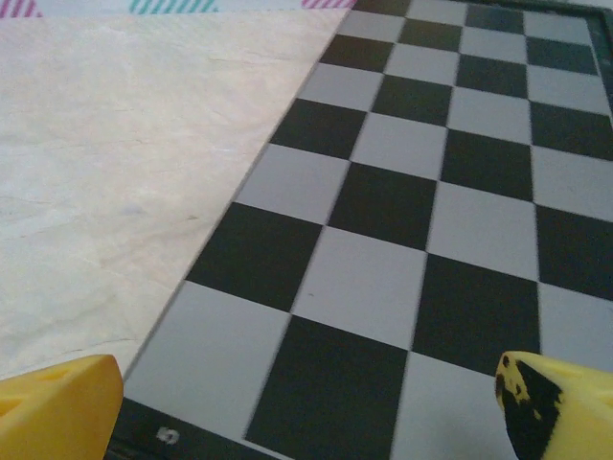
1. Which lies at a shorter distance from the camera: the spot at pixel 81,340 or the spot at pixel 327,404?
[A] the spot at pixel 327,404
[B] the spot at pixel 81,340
A
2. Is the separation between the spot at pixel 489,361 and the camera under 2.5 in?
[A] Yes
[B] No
B
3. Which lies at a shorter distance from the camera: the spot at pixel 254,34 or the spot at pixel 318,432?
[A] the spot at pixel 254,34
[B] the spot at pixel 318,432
B
